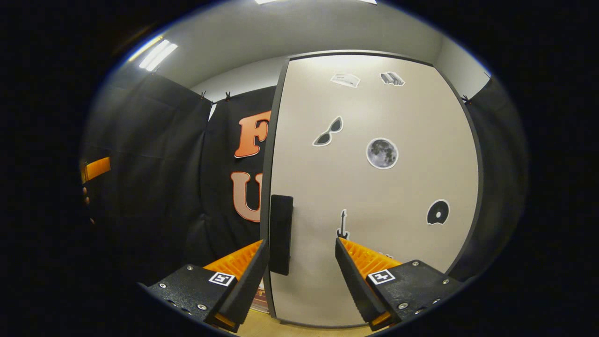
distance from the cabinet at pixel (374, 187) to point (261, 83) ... 1.716 m
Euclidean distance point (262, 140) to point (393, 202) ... 0.681 m
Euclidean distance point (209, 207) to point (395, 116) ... 0.944 m
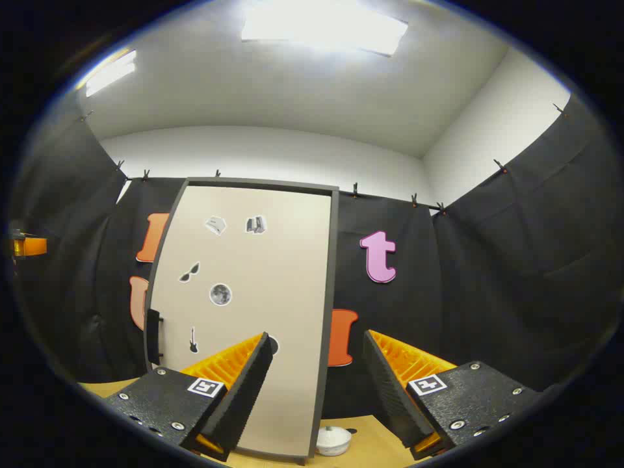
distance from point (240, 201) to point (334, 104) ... 1.534 m
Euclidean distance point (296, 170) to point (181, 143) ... 1.240 m
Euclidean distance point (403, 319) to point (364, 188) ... 1.198 m
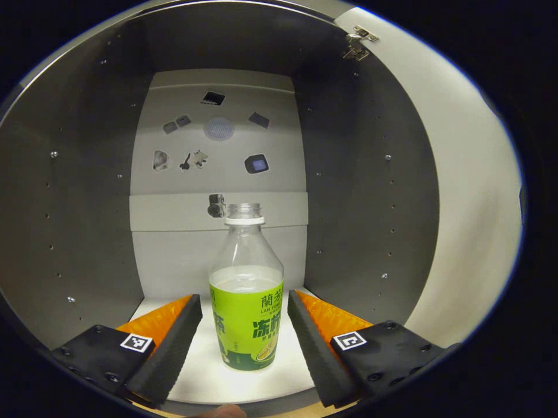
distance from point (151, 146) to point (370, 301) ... 0.467 m
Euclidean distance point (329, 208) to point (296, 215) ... 0.079 m
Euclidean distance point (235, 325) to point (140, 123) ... 0.423 m
